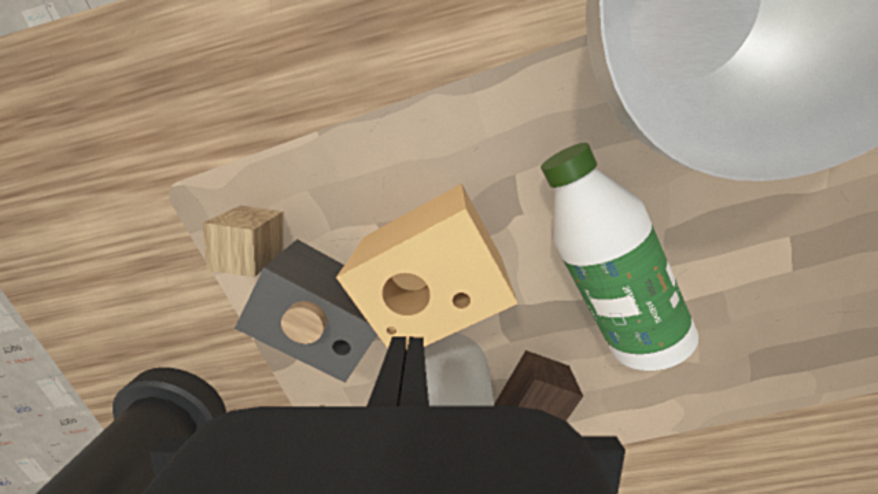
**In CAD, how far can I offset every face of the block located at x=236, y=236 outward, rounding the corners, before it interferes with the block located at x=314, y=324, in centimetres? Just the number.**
0.4

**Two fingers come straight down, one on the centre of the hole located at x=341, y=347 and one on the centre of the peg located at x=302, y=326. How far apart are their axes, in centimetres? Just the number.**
3.0

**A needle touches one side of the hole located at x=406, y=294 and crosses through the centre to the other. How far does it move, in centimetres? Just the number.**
2.8

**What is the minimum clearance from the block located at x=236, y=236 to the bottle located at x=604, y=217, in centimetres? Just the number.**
18.1

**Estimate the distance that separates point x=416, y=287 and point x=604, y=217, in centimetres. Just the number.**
12.3

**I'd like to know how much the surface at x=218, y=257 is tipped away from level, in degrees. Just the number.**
0

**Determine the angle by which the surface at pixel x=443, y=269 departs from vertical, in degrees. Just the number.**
90

